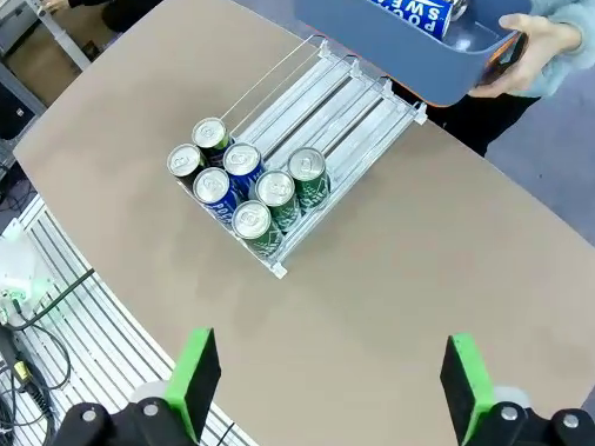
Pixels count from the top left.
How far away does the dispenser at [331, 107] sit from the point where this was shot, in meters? about 0.736 m
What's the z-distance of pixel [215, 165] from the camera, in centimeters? about 65.1 cm
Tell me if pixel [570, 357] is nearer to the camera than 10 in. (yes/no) no
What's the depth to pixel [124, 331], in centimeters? about 80.2 cm
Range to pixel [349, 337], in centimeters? about 61.9 cm
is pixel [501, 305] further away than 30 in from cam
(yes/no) no
